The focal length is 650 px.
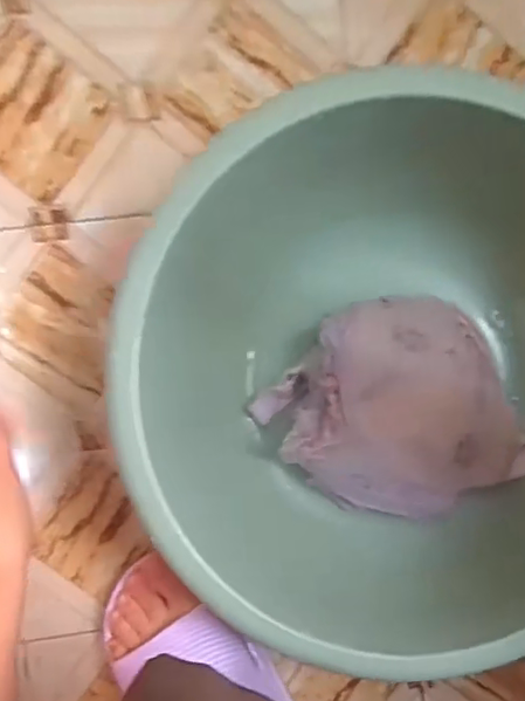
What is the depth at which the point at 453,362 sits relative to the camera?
1.430ft

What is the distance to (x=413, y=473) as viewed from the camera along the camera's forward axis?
1.414ft

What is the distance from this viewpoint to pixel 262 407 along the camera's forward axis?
485 millimetres

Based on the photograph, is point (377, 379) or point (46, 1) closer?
point (377, 379)

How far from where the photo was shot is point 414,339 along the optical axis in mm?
438

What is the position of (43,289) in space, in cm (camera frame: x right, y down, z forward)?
(-15.3, -3.7, 51.0)

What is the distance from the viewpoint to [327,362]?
17.51 inches

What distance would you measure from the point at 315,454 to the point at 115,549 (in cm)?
17.9

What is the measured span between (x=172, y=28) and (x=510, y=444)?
0.374m

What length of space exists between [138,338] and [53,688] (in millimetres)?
304

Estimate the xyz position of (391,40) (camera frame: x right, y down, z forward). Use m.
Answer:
(0.096, -0.214, 0.512)

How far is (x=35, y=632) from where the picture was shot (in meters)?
0.500

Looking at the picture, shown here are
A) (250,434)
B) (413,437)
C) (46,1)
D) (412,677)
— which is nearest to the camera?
(412,677)

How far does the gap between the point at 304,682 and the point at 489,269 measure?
0.350 meters

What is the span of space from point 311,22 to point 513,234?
0.207 meters

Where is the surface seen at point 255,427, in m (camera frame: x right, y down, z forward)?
(-0.004, 0.058, 0.476)

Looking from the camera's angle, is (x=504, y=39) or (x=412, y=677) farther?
(x=504, y=39)

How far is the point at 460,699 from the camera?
46.8 cm

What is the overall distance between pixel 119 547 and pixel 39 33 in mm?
362

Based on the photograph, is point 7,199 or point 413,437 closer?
point 413,437

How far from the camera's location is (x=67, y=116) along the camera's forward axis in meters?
0.520

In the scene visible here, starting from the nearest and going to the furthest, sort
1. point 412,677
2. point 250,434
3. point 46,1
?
1. point 412,677
2. point 250,434
3. point 46,1

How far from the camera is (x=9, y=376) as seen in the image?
504 millimetres
